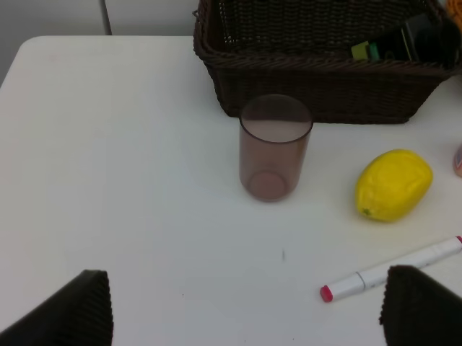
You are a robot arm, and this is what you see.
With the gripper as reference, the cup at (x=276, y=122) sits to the right.
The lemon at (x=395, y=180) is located 0.32m from the end effector's fingertips.
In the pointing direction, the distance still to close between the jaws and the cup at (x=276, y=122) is 0.28m.
